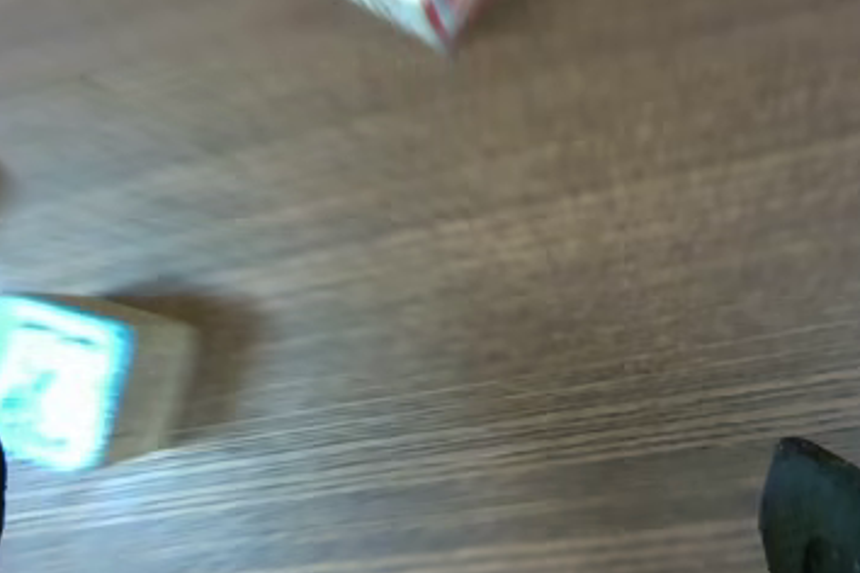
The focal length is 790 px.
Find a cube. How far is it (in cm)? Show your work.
Position in the image: (81, 370)
Edge pixels: (50, 468), (102, 301)
Size in the image = √((102 - 50)² + (468 - 301)²) = 175 px
True size ≈ 3.4 cm
Depth = focal length × true size / size in the image = 790 × 3.4 / 175 = 15.3 cm
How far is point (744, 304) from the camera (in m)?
0.158
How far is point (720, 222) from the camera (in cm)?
16.2
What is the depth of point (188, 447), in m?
0.179
